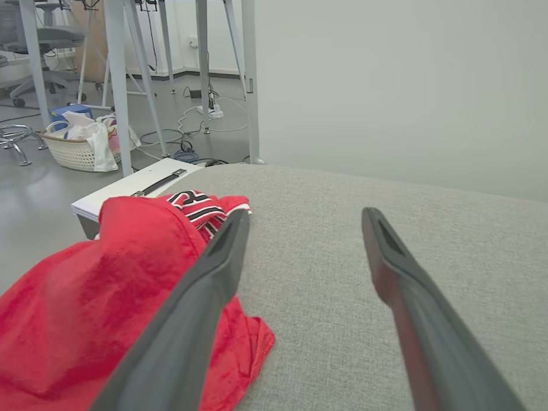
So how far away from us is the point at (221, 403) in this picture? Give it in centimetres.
about 19.7 centimetres

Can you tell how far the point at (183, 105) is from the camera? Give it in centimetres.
about 215.2 centimetres

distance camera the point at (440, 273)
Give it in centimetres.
about 28.0 centimetres

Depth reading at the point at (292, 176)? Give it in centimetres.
about 48.2 centimetres

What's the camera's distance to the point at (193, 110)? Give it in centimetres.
about 207.9 centimetres

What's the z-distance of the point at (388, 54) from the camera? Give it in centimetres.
about 55.8 centimetres

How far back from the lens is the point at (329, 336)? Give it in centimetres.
about 23.6 centimetres

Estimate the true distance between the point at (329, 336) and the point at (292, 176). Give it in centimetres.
about 29.3 centimetres

